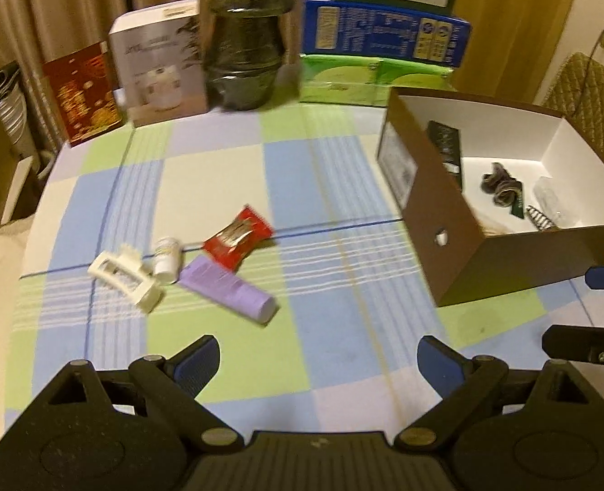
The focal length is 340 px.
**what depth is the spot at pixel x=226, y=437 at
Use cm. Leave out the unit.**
6.0

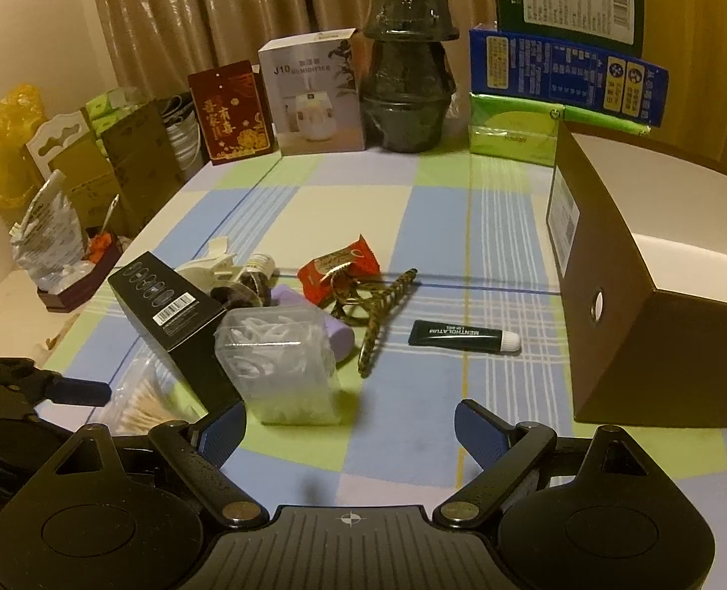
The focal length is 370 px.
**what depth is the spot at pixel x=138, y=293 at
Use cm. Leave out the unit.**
22.1

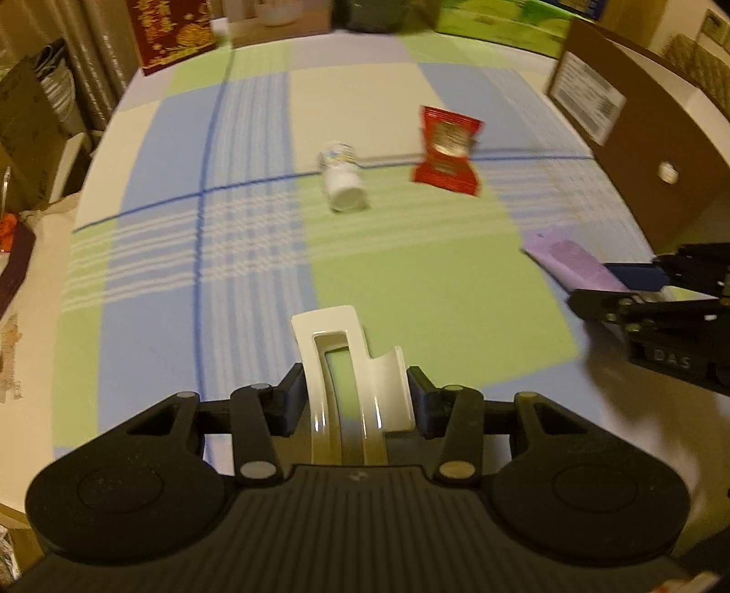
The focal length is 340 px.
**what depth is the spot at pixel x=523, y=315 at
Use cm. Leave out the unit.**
18.7

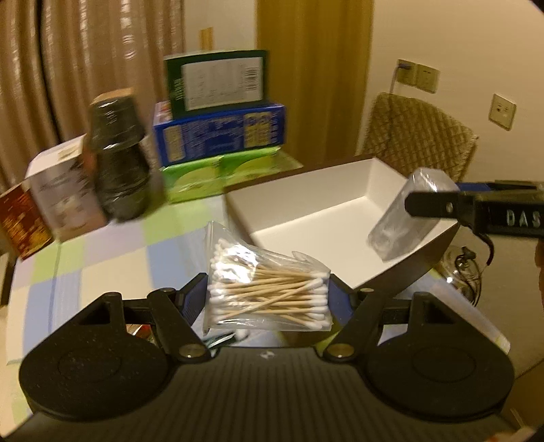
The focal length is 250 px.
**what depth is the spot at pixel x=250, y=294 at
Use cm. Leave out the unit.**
13.3

